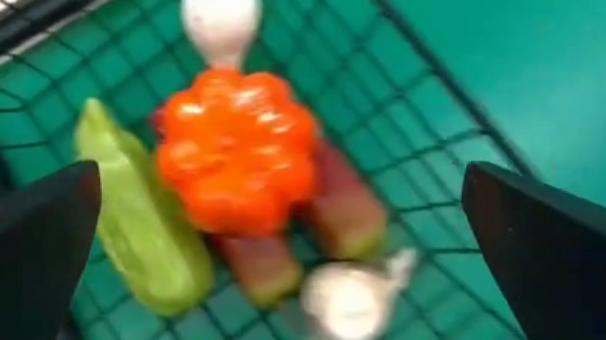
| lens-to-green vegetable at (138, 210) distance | 26.7 cm |
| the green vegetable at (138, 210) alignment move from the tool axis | left: 6.7 cm, down: 9.1 cm |
